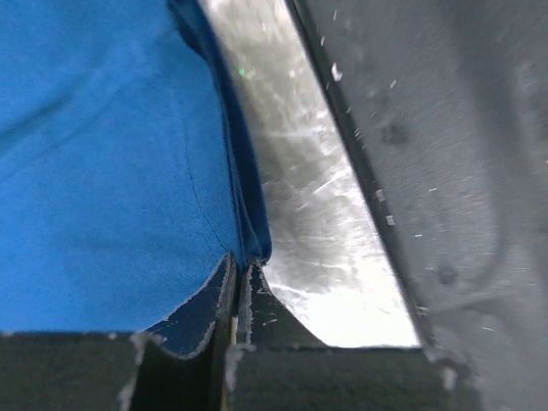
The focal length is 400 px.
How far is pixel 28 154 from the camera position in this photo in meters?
0.201

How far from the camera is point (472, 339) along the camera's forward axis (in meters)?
0.165

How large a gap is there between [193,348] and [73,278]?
0.162 m

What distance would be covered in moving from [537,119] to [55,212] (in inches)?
8.47

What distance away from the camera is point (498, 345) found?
162 mm

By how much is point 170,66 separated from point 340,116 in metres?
0.078

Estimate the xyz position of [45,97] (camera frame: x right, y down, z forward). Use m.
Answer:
(-0.112, -0.053, 0.193)

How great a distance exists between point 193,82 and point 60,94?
7.1 centimetres

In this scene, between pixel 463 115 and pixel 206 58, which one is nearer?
pixel 463 115

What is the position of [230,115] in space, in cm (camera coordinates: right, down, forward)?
(-1.9, -3.9, 17.3)

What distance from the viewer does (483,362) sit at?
0.542 ft

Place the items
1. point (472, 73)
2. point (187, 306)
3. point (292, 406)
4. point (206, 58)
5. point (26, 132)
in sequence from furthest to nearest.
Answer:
point (26, 132) > point (206, 58) > point (472, 73) > point (187, 306) > point (292, 406)

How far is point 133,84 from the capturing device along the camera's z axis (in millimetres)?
183

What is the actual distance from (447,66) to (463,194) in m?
0.048

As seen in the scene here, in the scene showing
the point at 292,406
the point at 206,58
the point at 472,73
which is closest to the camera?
the point at 292,406

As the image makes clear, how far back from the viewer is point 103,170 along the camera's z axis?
0.192 meters

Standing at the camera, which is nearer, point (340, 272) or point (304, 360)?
point (304, 360)

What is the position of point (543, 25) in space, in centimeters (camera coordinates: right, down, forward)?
(9.2, -6.1, 14.1)

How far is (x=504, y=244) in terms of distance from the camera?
0.508 feet

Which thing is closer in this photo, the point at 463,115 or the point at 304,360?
the point at 304,360

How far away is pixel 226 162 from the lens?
0.175 metres

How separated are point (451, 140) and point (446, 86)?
0.066 feet

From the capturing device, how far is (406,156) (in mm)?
161
